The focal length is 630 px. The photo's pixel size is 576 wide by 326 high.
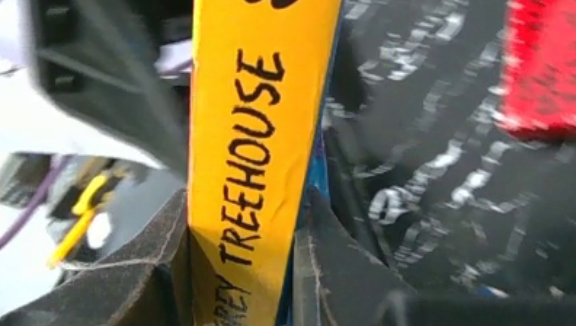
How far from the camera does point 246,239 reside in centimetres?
11.5

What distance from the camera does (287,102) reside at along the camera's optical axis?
9.6cm

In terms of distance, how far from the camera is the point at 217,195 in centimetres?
10.9

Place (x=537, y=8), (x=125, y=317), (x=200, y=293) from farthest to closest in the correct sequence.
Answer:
1. (x=537, y=8)
2. (x=200, y=293)
3. (x=125, y=317)

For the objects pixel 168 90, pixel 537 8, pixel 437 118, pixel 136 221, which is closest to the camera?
pixel 168 90

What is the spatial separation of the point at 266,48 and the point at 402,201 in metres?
0.41

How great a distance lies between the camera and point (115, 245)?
0.90 metres

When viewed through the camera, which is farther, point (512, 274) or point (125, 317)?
point (512, 274)

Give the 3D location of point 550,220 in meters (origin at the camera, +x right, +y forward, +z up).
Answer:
(0.158, 0.384, -0.034)

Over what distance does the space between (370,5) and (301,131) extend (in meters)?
0.53

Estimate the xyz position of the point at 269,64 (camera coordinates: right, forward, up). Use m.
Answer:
(-0.003, 0.092, 0.014)

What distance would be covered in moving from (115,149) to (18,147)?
0.258 feet

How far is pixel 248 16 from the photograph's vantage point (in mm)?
87

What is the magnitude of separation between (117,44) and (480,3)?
1.162 ft

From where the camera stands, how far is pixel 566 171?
38.5 cm

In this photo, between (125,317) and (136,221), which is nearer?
(125,317)

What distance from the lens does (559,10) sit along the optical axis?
395 millimetres

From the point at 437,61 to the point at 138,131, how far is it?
0.33 meters

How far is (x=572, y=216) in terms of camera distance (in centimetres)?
37.4

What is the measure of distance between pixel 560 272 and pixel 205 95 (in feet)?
1.08

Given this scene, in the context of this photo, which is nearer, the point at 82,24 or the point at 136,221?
the point at 82,24

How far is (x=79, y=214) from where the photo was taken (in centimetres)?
103.0

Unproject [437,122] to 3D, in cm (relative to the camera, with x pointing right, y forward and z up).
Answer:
(11.4, 48.3, 3.1)
